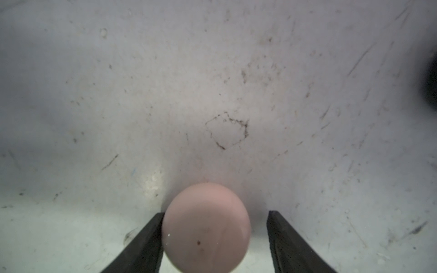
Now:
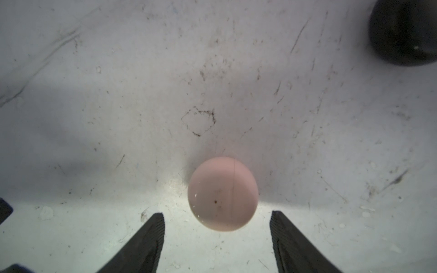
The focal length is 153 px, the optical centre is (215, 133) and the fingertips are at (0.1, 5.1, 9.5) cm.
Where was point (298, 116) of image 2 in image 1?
[339, 148]
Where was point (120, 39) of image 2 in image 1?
[144, 1]
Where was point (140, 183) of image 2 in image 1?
[133, 195]
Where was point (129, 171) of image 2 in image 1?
[120, 178]
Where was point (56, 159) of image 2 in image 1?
[9, 141]
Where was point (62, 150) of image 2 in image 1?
[21, 131]
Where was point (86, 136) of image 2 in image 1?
[65, 120]
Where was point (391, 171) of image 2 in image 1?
[413, 221]
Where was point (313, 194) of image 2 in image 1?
[336, 234]
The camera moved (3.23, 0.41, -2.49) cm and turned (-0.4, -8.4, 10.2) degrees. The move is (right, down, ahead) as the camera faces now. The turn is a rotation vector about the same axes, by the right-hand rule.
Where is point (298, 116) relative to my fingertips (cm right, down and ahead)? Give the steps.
Same point in image 1: (339, 148)
Lens distortion: small
Corrected for the turn = (339, 148) rotated by (0.4, 8.4, -10.2) degrees = (382, 121)
Shift in x = 382 − 298 = 84 px
Pixels from centre = 382 − 215 = 167 px
Depth = (focal length × move right − pixels from centre × move ahead) / shift = (153 × 3.23 − 167 × (-2.49)) / 84 = (494.19 − (-415.83)) / 84 = 910.02 / 84 = 10.8 cm
Right of the camera = (x − centre x) × depth / focal length = (298 − 215) × 10.8 / 153 = 5.9 cm
Down from the camera = (y − centre y) × depth / focal length = (116 − 133) × 10.8 / 153 = -1.2 cm
From the fingertips = (right, down, depth) − fingertips = (5.9, -1.2, 10.8) − (0.1, 5.1, 9.5) = (5.8, -6.3, 1.3) cm
Would the fingertips close on that exact spot? no
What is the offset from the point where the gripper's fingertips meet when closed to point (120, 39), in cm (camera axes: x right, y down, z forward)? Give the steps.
Same point in image 1: (144, 1)
Lens distortion: small
Corrected for the turn = (144, 1) rotated by (0.4, 8.4, -10.2) degrees = (149, 20)
Shift in x = 149 − 120 = 29 px
Pixels from centre = 149 − 215 = -66 px
Depth = (focal length × move right − pixels from centre × move ahead) / shift = (153 × 3.23 − (-66) × (-2.49)) / 29 = (494.19 − 164.34) / 29 = 329.85 / 29 = 11.4 cm
Right of the camera ≈ -7.1 cm
Down from the camera ≈ -6.5 cm
From the fingertips = (right, down, depth) − fingertips = (-7.1, -6.5, 11.4) − (0.1, 5.1, 9.5) = (-7.2, -11.6, 1.9) cm
Would the fingertips close on that exact spot? no
